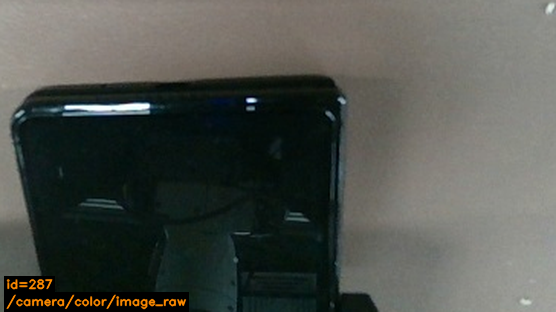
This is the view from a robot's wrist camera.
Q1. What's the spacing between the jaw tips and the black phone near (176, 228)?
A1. 43mm.

